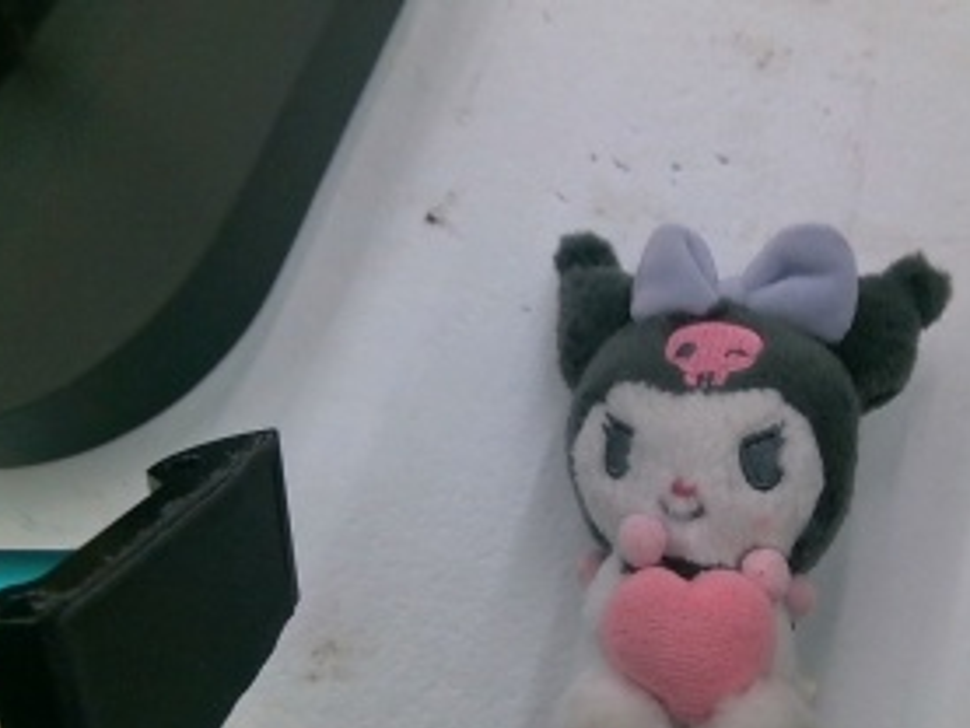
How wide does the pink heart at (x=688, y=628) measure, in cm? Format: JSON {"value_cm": 2.7}
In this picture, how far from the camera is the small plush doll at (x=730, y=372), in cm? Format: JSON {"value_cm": 14.4}
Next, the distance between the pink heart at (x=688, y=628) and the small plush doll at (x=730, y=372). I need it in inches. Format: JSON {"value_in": 1.9}
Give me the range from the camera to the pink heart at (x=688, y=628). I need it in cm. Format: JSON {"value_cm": 12.7}
